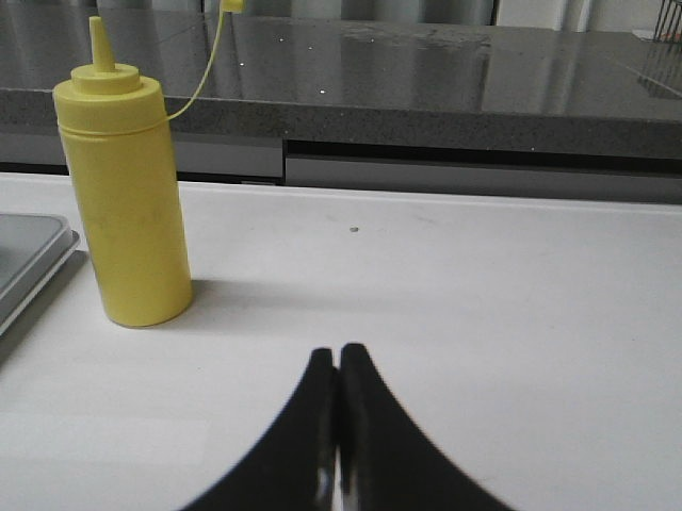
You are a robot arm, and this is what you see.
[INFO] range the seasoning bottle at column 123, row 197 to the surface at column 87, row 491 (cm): 16
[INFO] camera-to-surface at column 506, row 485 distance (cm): 28
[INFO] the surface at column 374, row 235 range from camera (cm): 50
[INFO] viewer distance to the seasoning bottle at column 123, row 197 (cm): 32
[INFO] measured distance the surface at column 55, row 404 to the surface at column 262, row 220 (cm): 25
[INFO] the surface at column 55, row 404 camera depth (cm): 31
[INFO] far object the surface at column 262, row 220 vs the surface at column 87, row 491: surface at column 262, row 220
